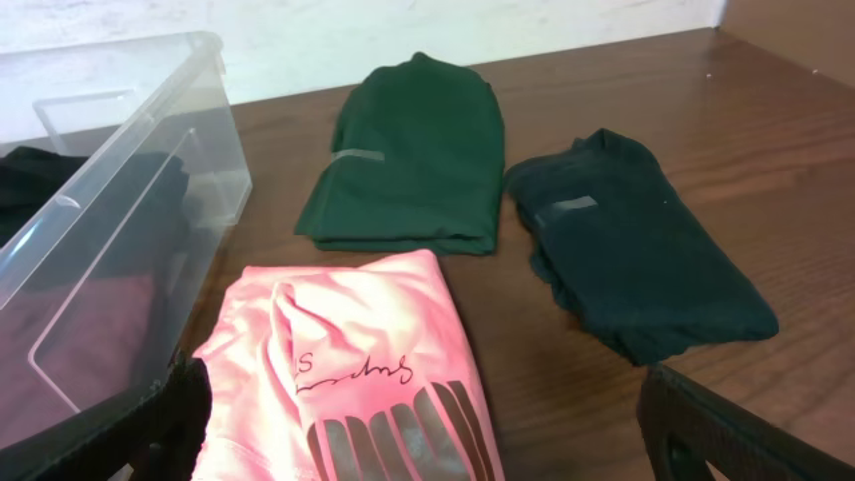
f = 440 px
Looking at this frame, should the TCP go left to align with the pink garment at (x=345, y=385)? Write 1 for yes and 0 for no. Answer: 1
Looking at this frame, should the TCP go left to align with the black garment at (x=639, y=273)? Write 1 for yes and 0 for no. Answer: 0
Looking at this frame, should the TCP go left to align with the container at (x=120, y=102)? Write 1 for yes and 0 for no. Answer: 1
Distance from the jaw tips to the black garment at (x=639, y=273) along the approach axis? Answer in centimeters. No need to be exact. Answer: 14
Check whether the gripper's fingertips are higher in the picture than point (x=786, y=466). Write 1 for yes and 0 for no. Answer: 1
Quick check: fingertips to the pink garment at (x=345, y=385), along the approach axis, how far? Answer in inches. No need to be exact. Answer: 3
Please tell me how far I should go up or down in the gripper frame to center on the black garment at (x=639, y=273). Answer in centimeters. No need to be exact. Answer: down by 5
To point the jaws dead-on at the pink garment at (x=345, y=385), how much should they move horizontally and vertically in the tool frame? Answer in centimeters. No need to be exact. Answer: left by 4; down by 8
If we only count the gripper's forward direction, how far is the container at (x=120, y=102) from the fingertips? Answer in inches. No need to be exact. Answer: 12
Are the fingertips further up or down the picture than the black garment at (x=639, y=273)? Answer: down
